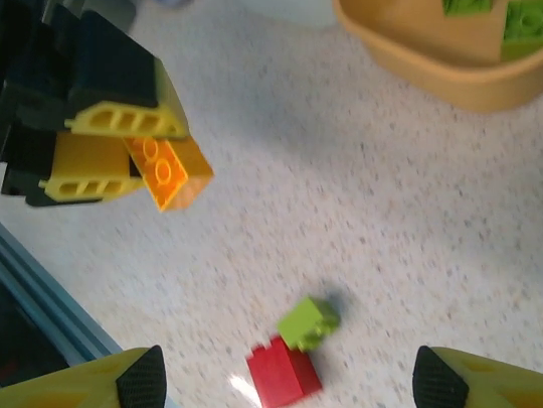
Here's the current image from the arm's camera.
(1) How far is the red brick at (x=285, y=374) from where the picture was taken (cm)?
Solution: 25.2 centimetres
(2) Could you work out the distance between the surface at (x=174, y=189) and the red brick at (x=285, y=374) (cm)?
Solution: 13.9 centimetres
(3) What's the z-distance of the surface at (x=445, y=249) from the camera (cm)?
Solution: 25.3 centimetres
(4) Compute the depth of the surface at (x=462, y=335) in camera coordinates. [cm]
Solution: 23.3 centimetres
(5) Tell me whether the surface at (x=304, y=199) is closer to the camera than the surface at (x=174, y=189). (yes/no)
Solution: no
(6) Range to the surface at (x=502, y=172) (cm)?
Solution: 25.1 centimetres
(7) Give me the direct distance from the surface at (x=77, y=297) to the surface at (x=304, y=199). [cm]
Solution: 27.3 centimetres
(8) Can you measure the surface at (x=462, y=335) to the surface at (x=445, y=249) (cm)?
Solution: 5.5 centimetres
